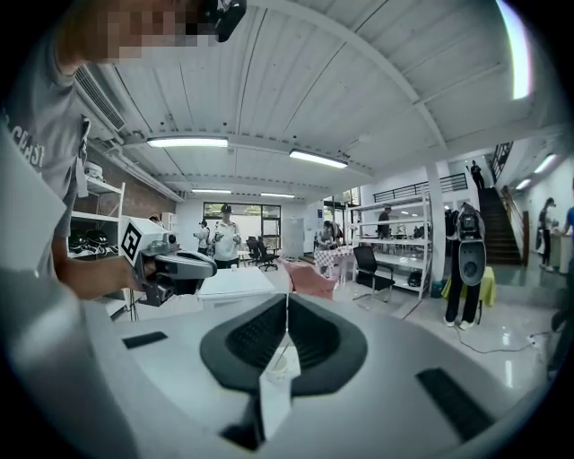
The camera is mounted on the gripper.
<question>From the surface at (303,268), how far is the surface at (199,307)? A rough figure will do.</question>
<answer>6 feet</answer>
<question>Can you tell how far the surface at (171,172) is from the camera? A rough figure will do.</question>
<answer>9 feet</answer>
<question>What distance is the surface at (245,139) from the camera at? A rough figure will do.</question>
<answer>6 feet</answer>
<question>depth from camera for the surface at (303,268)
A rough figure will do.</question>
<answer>5 feet</answer>
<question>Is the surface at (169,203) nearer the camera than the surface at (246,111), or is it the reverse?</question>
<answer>The surface at (246,111)</answer>
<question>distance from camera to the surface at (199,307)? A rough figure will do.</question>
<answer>6 feet</answer>
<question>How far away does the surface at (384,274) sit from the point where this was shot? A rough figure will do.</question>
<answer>8 feet</answer>
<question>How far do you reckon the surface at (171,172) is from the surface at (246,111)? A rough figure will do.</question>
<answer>9 feet</answer>
